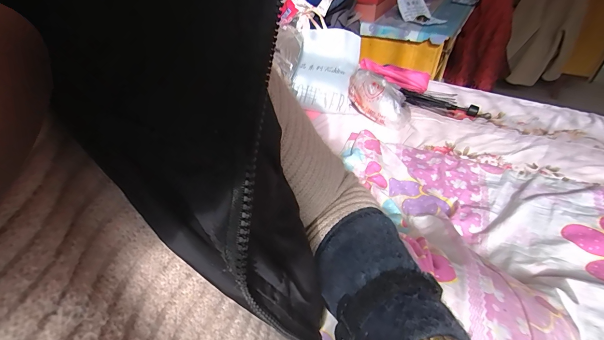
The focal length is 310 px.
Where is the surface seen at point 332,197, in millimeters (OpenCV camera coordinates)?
(29, 27, 299)

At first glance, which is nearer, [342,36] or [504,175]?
[504,175]

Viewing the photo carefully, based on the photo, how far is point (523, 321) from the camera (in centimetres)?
37.6

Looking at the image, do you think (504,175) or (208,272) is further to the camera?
(504,175)

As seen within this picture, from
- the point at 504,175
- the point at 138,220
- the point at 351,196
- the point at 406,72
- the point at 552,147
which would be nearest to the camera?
the point at 138,220

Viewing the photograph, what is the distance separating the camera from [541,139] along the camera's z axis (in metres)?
0.933

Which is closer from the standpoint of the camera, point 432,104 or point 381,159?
point 381,159

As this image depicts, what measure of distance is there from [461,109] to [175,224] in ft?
3.698

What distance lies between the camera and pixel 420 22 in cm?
127.8

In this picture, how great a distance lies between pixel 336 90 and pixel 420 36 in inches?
20.55

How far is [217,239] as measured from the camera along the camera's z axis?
0.429 feet

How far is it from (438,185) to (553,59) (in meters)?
2.043

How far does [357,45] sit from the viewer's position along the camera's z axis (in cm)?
103.9

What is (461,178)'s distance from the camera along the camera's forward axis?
30.67 inches

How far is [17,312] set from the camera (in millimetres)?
92

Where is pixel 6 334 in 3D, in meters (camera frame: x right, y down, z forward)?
(-0.085, 0.047, 0.089)

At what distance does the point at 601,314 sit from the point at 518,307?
243mm

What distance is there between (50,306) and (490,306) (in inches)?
17.45

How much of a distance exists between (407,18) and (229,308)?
1463 millimetres

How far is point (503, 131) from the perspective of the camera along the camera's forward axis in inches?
38.34

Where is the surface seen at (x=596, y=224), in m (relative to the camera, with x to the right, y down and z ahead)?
(0.618, 0.115, 0.644)

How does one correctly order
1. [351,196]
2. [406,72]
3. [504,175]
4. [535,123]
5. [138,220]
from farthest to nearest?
[406,72] → [535,123] → [504,175] → [351,196] → [138,220]

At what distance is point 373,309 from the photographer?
0.694ft
